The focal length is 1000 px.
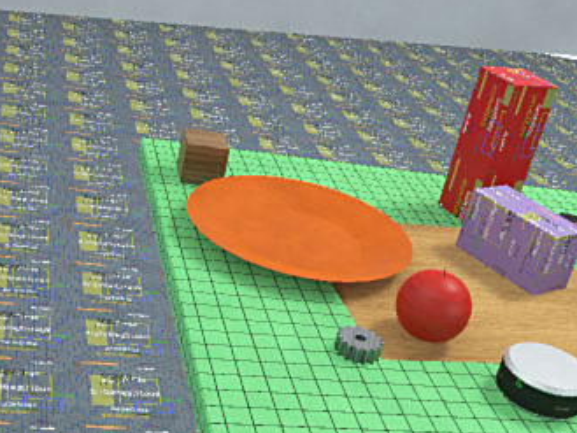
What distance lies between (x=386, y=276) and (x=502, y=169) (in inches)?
11.72

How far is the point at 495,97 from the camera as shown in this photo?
4.042 ft

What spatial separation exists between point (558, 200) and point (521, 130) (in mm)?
239

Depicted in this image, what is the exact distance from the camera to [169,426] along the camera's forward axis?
2.027m

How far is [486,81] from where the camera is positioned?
1.244 metres

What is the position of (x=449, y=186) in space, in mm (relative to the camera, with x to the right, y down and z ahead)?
(211, -38, 1306)

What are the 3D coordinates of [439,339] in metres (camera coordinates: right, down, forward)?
(0.146, 0.119, 0.959)

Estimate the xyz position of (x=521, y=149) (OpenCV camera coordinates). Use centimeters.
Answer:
(29.4, -8.3, 126.4)

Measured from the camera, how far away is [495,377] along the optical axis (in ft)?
3.076

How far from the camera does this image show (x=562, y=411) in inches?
35.16

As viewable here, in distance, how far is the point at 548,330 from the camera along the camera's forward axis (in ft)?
3.489

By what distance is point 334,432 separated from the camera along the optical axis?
0.813 meters

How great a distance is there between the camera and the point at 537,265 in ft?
3.689

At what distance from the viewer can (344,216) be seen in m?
1.198
